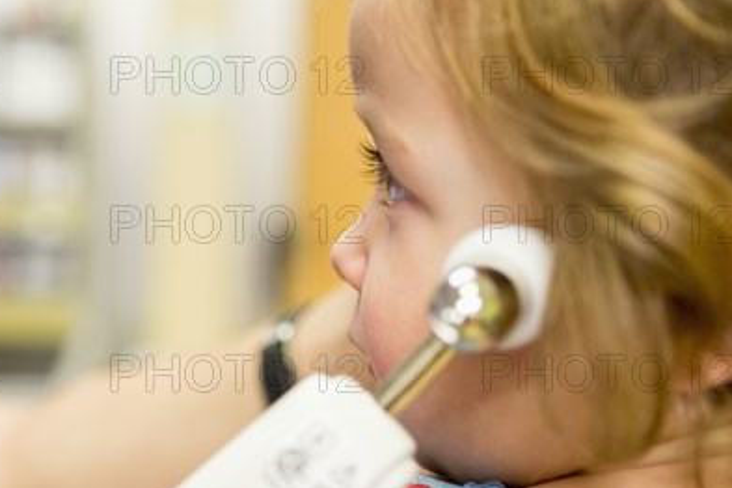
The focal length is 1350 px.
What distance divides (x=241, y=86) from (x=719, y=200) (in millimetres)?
1796

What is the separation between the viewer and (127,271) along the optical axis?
2185mm

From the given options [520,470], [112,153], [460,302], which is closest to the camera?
[460,302]

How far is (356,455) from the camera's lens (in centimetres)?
40

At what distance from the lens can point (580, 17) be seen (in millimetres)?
451

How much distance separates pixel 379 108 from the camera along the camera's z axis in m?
0.49

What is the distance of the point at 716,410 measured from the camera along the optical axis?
49cm

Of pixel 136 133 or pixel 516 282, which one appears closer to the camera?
pixel 516 282

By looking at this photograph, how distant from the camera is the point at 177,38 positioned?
89.5 inches

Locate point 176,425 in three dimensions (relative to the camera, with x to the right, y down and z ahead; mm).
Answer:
(-113, 108, 801)

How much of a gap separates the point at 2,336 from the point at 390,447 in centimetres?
183

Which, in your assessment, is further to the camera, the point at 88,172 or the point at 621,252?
the point at 88,172

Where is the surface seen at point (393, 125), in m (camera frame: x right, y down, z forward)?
(0.01, -0.04, 0.49)

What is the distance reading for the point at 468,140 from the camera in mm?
473

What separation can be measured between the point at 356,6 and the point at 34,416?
0.47 metres

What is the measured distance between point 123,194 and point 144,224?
0.19ft

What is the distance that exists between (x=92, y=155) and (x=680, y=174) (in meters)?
1.80

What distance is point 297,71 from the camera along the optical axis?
2157 millimetres

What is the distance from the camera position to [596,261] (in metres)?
0.45

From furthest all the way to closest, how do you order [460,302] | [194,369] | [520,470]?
1. [194,369]
2. [520,470]
3. [460,302]

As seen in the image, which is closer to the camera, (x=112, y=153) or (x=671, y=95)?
(x=671, y=95)

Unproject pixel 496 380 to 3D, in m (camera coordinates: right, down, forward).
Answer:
(0.05, 0.05, 0.49)

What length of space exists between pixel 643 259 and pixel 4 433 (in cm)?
57
